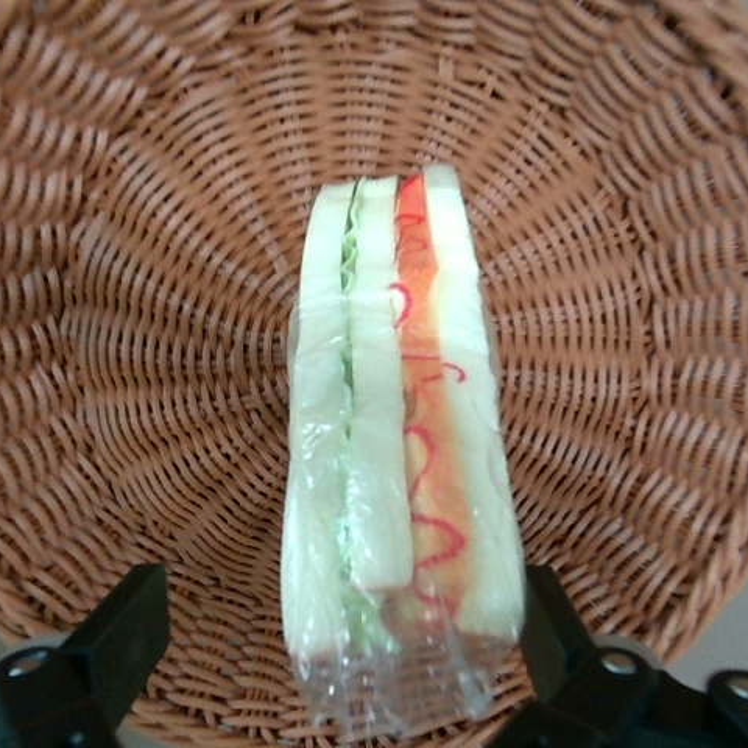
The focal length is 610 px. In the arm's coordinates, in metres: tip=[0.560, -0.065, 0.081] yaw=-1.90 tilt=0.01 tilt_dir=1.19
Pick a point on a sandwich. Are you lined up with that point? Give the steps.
Sandwich: pixel (390, 469)
Spot straight below the gripper: (349, 575)
Offset right in the image ~ 0.012 m
Offset up in the image ~ 0.038 m
Image right, in the arm's axes = (cos(yaw), sin(yaw)) = (cos(-1.90), sin(-1.90)) = (-0.323, -0.946)
Image up, in the arm's axes = (-sin(yaw), cos(yaw)) = (0.946, -0.323)
Move = offset right * image right + offset up * image up = 0.012 * (-0.323, -0.946) + 0.038 * (0.946, -0.323) = (0.032, -0.024) m
Goal = tip + move = (0.560, -0.065) + (0.032, -0.024) = (0.592, -0.089) m
Length of the move = sqrt(0.032**2 + (-0.024)**2) = 0.040 m
Lined up (within 0.02 m)? 0.040 >= 0.02, so no
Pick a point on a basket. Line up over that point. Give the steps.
Basket: pixel (64, 312)
Spot straight below the gripper: (349, 575)
Offset right in the image ~ -0.112 m
Offset up in the image ~ 0.068 m
Image right, in the arm's axes = (cos(yaw), sin(yaw)) = (cos(-1.90), sin(-1.90)) = (-0.323, -0.946)
Image up, in the arm's axes = (-sin(yaw), cos(yaw)) = (0.946, -0.323)
Move = offset right * image right + offset up * image up = -0.112 * (-0.323, -0.946) + 0.068 * (0.946, -0.323) = (0.101, 0.084) m
Goal = tip + move = (0.560, -0.065) + (0.101, 0.084) = (0.661, 0.019) m
Length of the move = sqrt(0.101**2 + 0.084**2) = 0.131 m
Already lined up (within 0.02 m)? 0.131 >= 0.02, so no
